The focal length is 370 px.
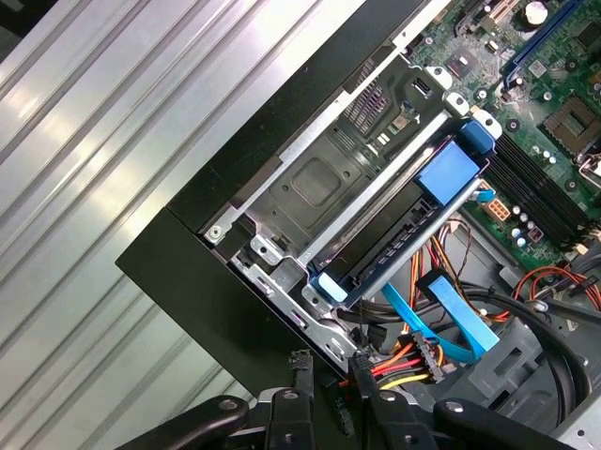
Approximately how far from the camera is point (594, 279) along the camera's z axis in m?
0.296

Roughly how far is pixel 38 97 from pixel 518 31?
435 millimetres

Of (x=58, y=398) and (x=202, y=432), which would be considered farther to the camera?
(x=58, y=398)

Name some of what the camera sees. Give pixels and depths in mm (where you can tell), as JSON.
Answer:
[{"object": "disk", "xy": [449, 171], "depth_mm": 185}, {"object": "flat light-blue cable", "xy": [464, 313]}]

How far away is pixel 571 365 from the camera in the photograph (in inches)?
9.16

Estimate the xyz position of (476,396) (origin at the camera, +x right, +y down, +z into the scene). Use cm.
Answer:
(14.0, 13.3, 29.3)

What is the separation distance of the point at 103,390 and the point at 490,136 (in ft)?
1.223

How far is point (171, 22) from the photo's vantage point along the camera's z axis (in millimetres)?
337

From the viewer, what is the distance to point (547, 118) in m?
0.325

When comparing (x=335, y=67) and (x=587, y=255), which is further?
(x=587, y=255)

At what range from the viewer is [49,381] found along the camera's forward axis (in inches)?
13.36

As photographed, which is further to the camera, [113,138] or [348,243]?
[113,138]

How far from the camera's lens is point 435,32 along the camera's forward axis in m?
0.323

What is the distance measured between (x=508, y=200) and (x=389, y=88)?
179 millimetres

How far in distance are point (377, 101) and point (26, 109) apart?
1.030 ft

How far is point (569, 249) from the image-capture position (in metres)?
0.317

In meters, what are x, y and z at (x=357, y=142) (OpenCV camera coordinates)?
(0.051, -0.079, 0.335)

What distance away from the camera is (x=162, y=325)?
0.341m
